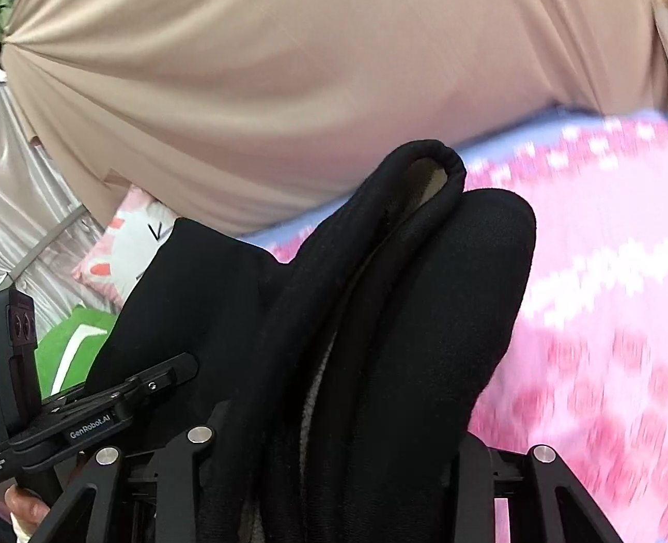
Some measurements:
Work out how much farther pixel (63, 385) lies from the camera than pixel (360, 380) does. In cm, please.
46.9 centimetres
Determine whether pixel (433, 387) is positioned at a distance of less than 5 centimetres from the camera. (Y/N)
N
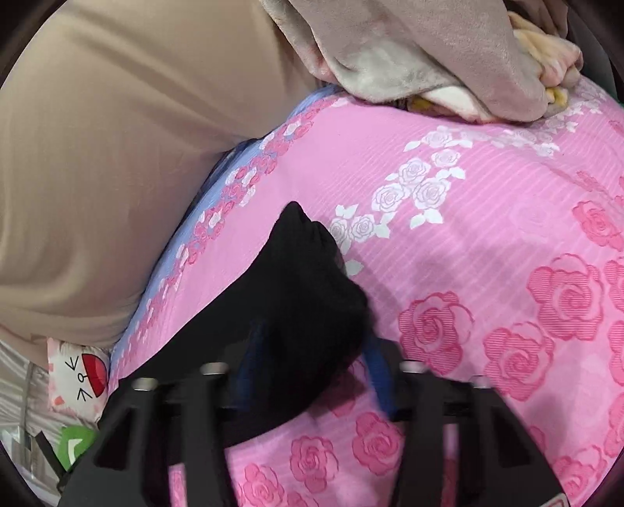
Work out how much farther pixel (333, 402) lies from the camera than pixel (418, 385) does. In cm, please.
4.8 centimetres
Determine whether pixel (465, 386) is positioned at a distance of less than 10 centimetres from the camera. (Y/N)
Y
